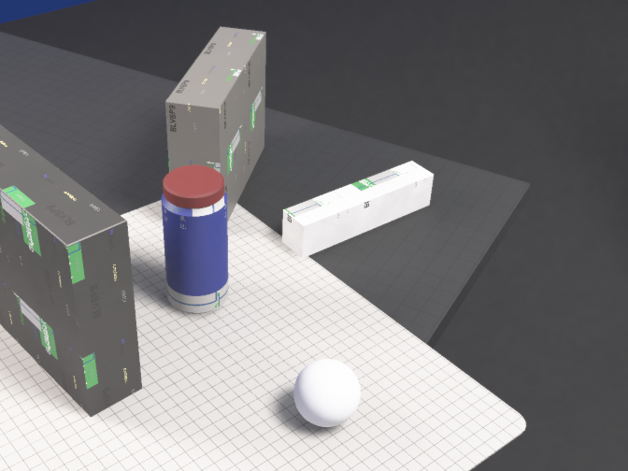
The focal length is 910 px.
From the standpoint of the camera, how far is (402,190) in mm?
1021

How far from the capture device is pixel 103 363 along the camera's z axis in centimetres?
75.2

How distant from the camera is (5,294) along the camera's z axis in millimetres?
817

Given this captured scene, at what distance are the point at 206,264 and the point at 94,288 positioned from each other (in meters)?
0.16

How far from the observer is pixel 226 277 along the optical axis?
0.89 metres

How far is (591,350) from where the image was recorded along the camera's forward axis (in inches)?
88.77

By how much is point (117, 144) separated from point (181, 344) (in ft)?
1.29

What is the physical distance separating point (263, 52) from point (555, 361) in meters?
1.41

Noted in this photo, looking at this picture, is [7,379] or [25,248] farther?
[7,379]

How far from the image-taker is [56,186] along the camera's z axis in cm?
73.3

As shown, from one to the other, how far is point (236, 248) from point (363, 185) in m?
0.16

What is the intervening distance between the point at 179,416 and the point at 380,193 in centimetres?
35.6

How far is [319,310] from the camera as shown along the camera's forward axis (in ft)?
2.96

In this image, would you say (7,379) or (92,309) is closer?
(92,309)

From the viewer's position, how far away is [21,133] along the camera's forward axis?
1.17 m

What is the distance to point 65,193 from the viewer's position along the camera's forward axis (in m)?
0.72

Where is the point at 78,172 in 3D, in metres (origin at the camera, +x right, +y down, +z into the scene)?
(-0.284, -0.076, 1.095)

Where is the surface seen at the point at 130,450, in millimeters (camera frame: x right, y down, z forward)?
(-151, 177, 744)

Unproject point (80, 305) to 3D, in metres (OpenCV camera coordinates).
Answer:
(-0.181, 0.054, 0.704)

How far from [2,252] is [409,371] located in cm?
37.8
